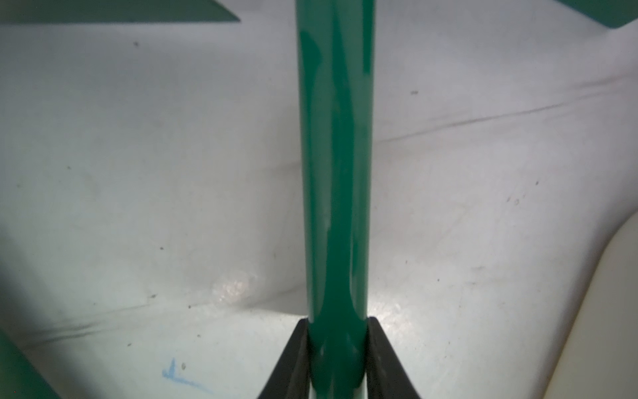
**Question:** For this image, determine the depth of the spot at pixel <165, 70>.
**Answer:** About 3.0 in.

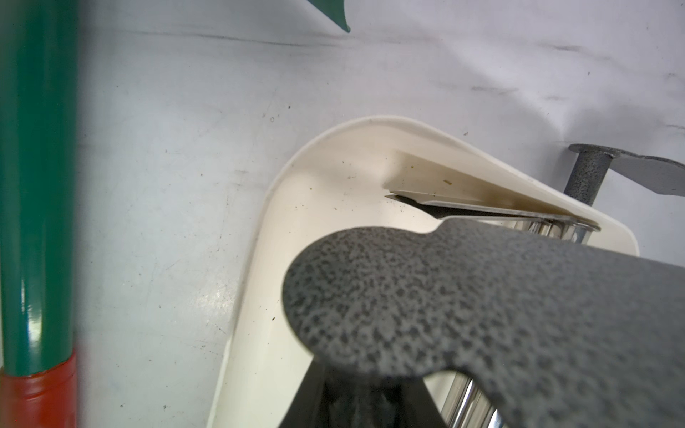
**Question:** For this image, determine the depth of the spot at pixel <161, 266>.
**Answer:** About 5.7 in.

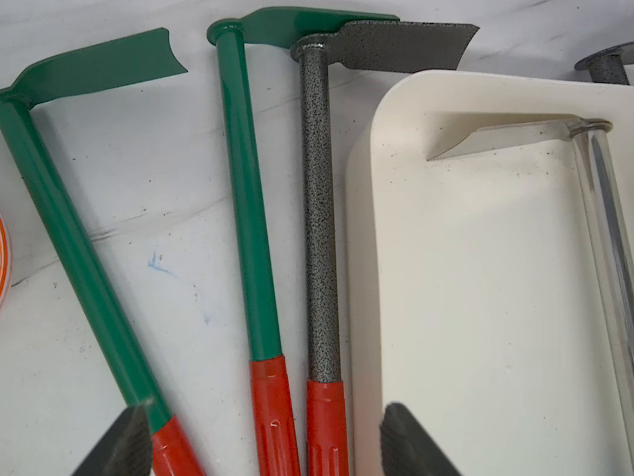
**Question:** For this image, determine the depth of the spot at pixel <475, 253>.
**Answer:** About 13.7 in.

